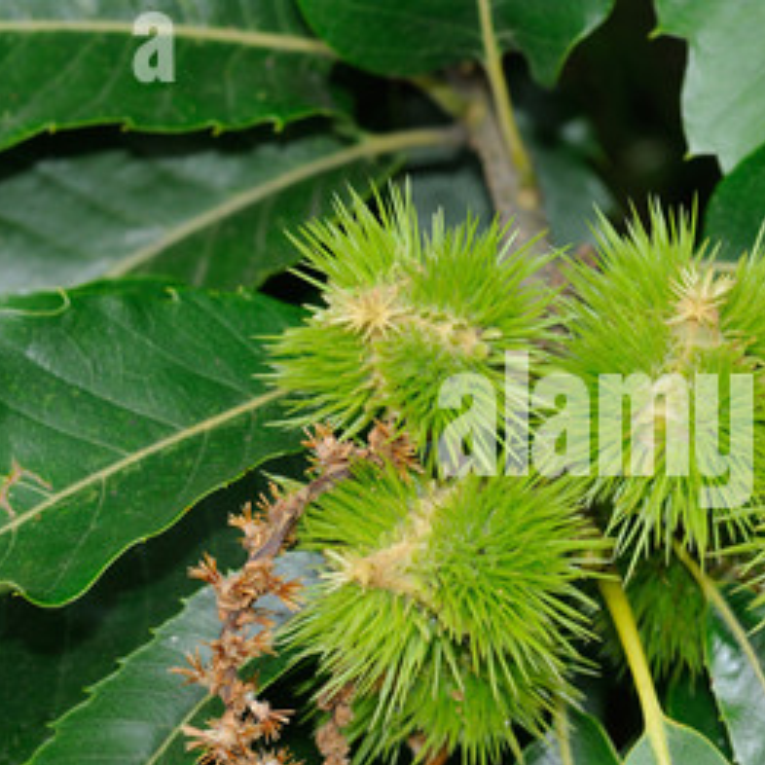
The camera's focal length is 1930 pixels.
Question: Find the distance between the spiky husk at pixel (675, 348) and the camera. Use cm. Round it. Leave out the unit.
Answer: 29

